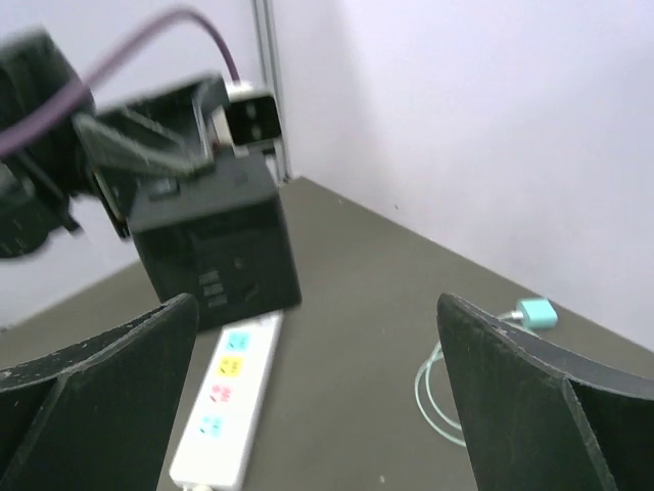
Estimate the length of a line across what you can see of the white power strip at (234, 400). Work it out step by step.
True span ≈ 8.4 cm
Opposite edges: (198, 392), (260, 407)
Span in pixels = sqrt((260 - 198)^2 + (407 - 392)^2) = 64 px
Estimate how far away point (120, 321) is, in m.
0.655
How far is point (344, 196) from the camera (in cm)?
91.4
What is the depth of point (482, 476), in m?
0.108
